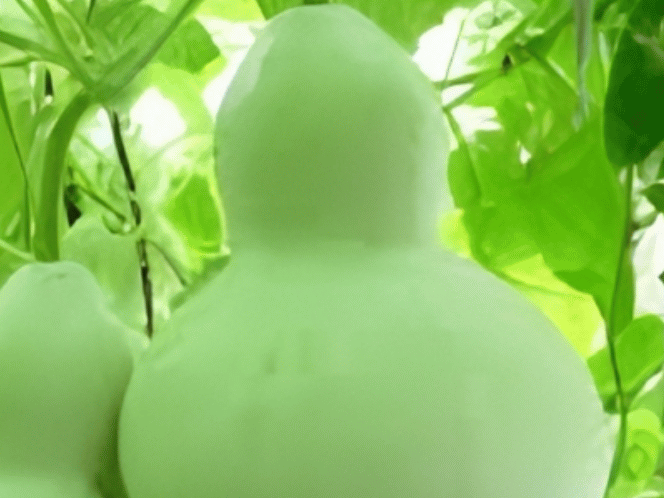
Question: how far away is the gourd stem at x=55, y=178 from the camera in this shot
Use m.
Answer: 0.820

Question: How much distance separates the camera from the large green gourd at x=357, y=368, in m?
Answer: 0.640

Question: Which is further off, the spot at x=595, y=197 or the spot at x=274, y=120?
Answer: spot at x=595, y=197

Question: Quick one: depth of the spot at x=547, y=479, in m?
Answer: 0.647

Question: What is the distance between the spot at x=547, y=479 and the large green gourd at x=357, y=368, measured point to point, in m?
Answer: 0.079

